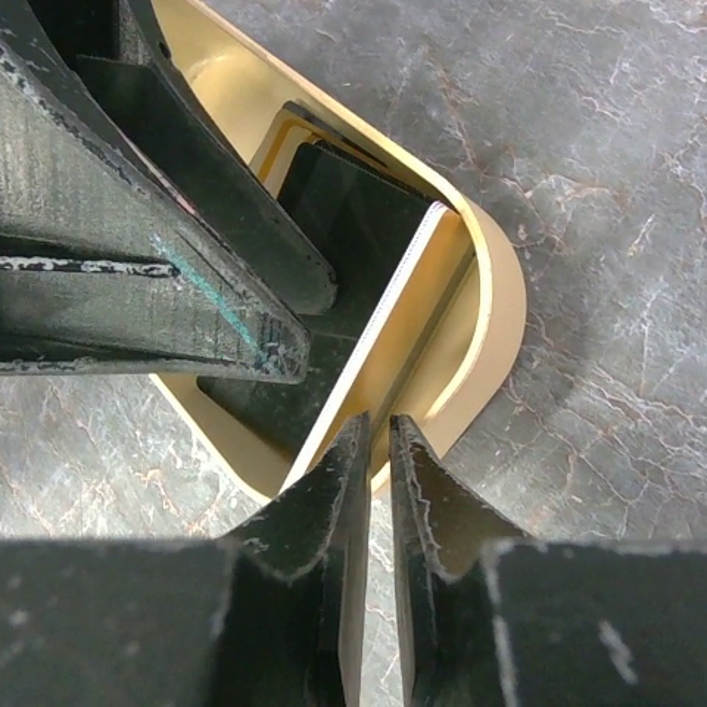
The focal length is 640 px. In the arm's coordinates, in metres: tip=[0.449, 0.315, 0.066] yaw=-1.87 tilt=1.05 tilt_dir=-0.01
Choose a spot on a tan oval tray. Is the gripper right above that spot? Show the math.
Tan oval tray: at (243, 81)
Spot straight below the gripper: (457, 424)
Gap right in the image ≈ -0.082 m
Gap up in the image ≈ 0.129 m
Image right, in the arm's axes = (cos(yaw), sin(yaw)) = (cos(-1.87), sin(-1.87)) = (-0.295, -0.956)
Image up, in the arm's axes = (-sin(yaw), cos(yaw)) = (0.956, -0.295)
Move = gap right × image right + gap up × image up = -0.082 × (-0.295, -0.956) + 0.129 × (0.956, -0.295) = (0.148, 0.040) m
New position = tip + move = (0.449, 0.315) + (0.148, 0.040) = (0.597, 0.355) m
Length of the move = √(0.148² + 0.040²) = 0.153 m
Lined up (within 0.02 m)? 0.153 ≥ 0.02, so no
